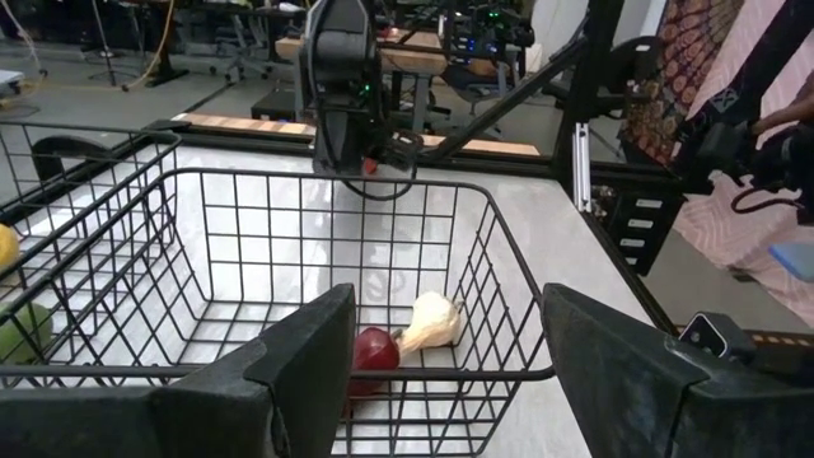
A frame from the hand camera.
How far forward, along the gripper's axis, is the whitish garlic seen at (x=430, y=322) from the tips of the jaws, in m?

approximately 0.216 m

